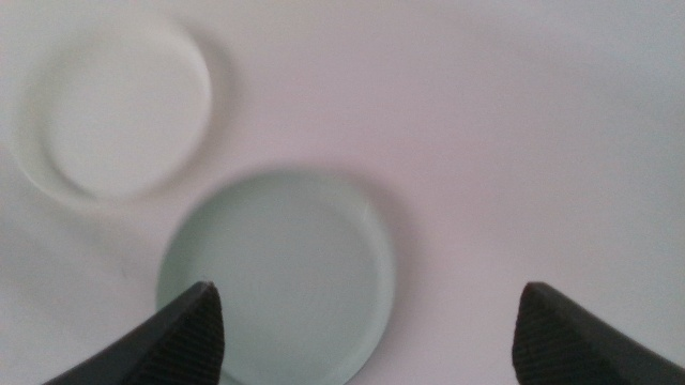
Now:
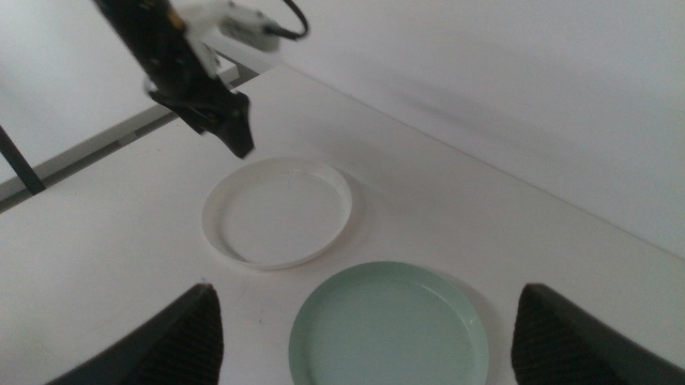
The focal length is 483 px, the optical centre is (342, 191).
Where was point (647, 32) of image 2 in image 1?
out of view
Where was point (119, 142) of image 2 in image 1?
out of view
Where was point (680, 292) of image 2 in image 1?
[607, 162]
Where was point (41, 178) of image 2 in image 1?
out of view
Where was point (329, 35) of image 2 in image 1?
out of view
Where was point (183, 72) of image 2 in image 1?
moved
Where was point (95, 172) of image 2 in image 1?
out of view
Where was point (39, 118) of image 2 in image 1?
out of view
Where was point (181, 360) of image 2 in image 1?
on the gripper
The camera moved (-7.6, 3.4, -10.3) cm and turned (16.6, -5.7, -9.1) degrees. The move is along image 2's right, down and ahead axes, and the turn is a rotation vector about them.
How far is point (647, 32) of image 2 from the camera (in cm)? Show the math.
Same point in image 1: out of view, so can't triangulate
Depth ≈ 43.1 cm
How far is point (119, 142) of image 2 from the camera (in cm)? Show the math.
Same point in image 1: out of view, so can't triangulate
Depth ≈ 78.5 cm
